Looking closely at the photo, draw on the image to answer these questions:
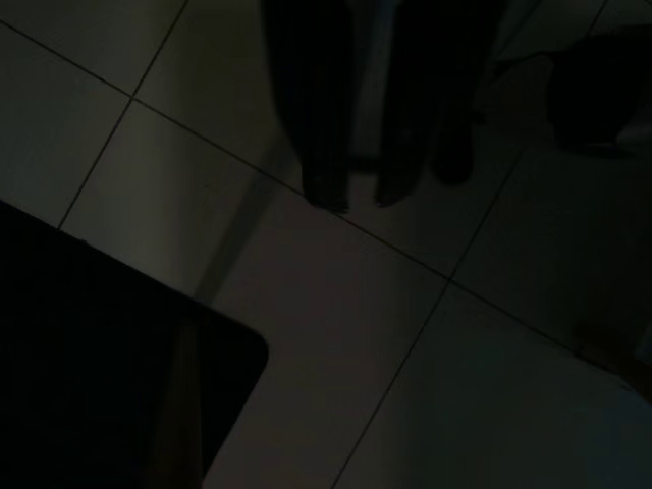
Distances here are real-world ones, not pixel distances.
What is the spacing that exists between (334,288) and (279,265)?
9.4cm

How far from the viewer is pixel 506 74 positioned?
48.2 cm

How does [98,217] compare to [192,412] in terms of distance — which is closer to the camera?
[192,412]

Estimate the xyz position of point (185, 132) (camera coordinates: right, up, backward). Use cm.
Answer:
(-20.5, 17.3, -58.6)

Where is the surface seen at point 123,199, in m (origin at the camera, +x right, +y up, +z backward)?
(-0.298, 0.077, -0.592)

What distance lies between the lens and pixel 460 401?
2.229ft

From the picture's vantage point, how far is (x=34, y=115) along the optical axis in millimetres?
574

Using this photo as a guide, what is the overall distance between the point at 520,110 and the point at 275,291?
411mm

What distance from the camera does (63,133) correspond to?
1.902ft

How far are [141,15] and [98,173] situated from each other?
0.23 metres

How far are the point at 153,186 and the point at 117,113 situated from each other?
0.12 metres

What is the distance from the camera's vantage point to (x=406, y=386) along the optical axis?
66.9 centimetres

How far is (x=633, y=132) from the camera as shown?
0.33 m

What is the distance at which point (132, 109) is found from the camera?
57.9cm

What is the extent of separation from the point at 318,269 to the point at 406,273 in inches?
5.55

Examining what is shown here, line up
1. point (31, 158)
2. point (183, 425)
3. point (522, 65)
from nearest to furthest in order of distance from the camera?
point (183, 425)
point (522, 65)
point (31, 158)

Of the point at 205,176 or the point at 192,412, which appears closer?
the point at 192,412

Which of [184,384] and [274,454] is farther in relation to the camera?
[274,454]

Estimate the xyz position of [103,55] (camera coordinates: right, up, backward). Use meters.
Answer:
(-0.318, 0.279, -0.570)

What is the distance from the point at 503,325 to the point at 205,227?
504 mm

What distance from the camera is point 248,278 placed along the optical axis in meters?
0.62

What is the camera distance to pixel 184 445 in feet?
1.10

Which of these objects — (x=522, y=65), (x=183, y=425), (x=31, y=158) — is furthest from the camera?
(x=31, y=158)
